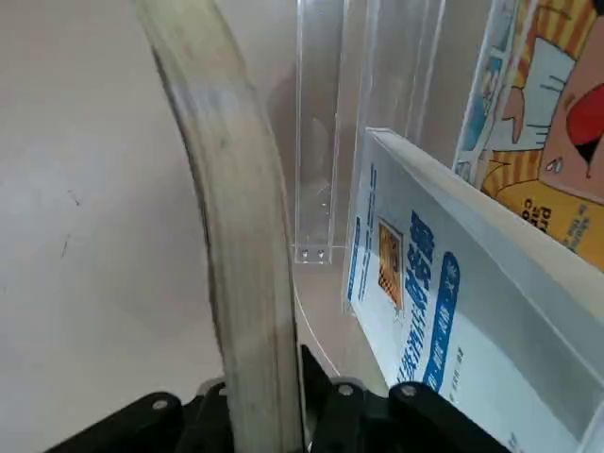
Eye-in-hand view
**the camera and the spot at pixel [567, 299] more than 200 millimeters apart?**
No

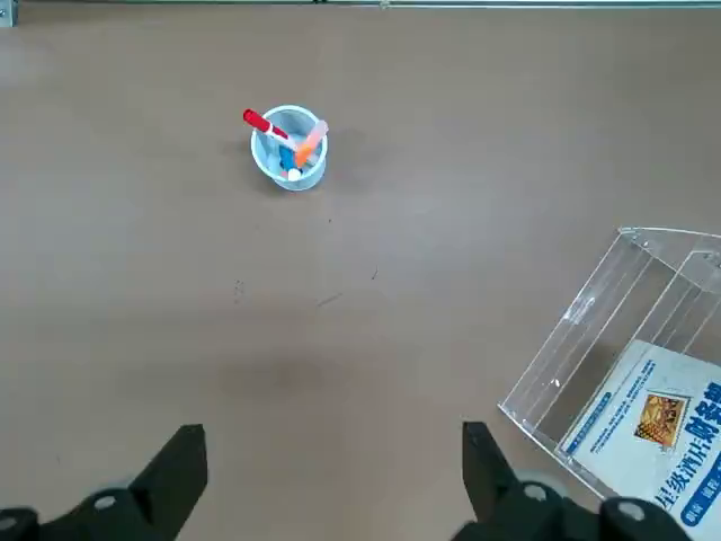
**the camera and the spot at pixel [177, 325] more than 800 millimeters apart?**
No

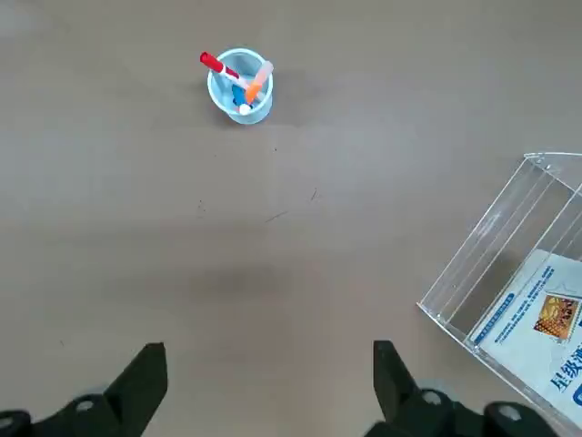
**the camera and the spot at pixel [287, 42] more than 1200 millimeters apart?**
No

